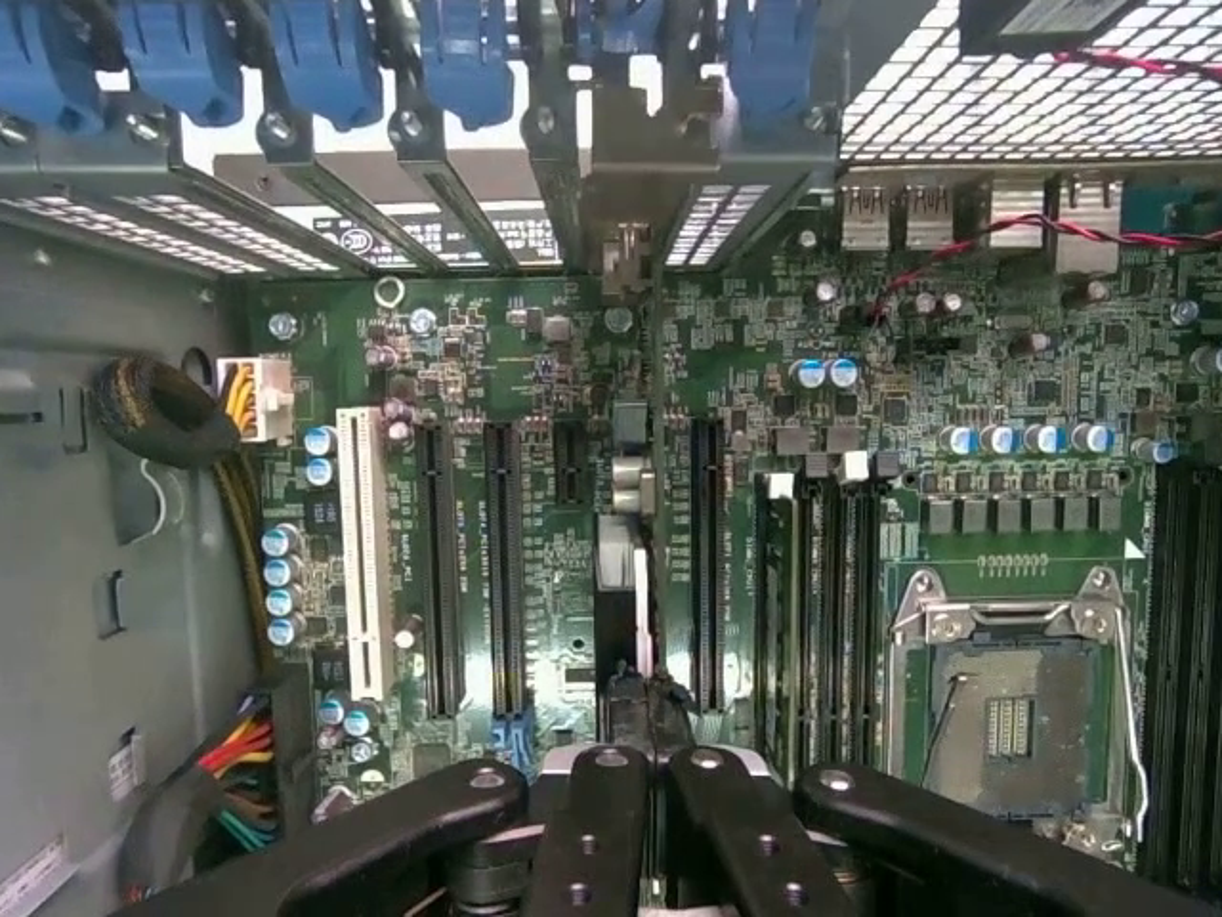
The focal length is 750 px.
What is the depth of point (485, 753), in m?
0.235
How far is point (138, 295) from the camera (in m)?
0.182
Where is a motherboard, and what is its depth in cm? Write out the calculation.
Location: (884, 497)
Edges: (264, 495), (1150, 556)
Size in the image = √((1150 - 264)² + (556 - 495)²) = 888 px
Actual size ≈ 27.4 cm
Distance from the camera = focal length · actual size / size in the image = 750 · 27.4 / 888 = 23.1 cm
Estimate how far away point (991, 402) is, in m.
0.227
